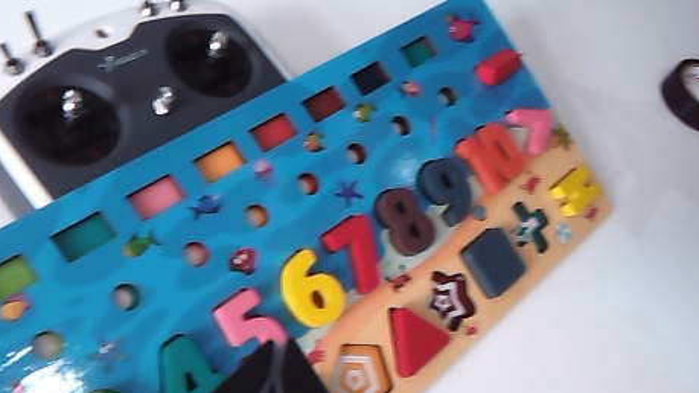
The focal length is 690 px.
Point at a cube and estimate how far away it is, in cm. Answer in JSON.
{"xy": [494, 261], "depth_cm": 38.0}
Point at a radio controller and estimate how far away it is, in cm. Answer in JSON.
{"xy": [113, 96], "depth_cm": 33.4}
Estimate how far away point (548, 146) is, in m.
0.43
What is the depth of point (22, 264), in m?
0.28
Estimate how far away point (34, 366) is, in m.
0.27
